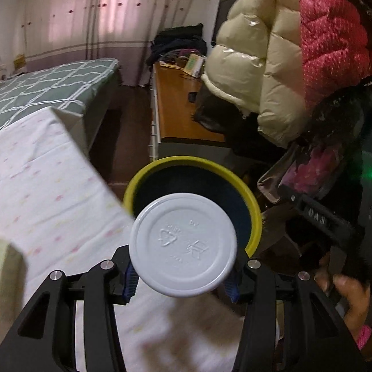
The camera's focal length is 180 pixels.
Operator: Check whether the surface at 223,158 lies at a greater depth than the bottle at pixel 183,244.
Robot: yes
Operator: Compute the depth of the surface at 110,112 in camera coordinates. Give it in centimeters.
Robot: approximately 185.9 cm
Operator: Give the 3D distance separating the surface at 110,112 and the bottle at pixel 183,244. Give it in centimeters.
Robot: approximately 219.5 cm
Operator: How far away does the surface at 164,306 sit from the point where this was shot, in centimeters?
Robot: approximately 13.9 cm
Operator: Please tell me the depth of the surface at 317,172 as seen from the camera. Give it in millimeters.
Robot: approximately 265 mm
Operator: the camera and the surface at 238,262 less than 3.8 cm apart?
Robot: no
